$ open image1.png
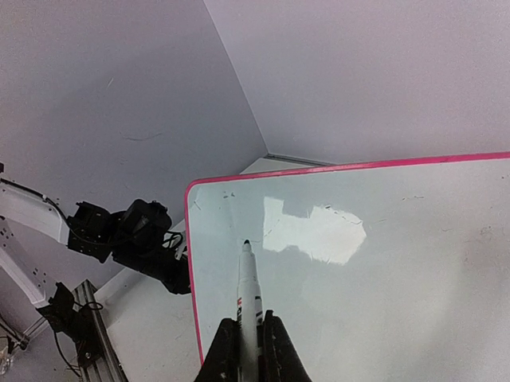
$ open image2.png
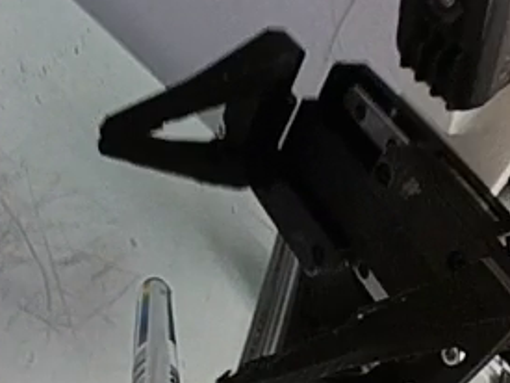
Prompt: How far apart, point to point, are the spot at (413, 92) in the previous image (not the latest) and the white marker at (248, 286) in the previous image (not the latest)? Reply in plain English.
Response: Roughly 0.551 m.

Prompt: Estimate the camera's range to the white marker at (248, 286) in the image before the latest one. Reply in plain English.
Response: Roughly 0.105 m.

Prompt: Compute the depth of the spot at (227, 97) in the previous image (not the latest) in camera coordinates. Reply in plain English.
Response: That's 0.876 m.

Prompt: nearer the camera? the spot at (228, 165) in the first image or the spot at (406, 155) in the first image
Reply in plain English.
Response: The spot at (406, 155) in the first image, by the look of it.

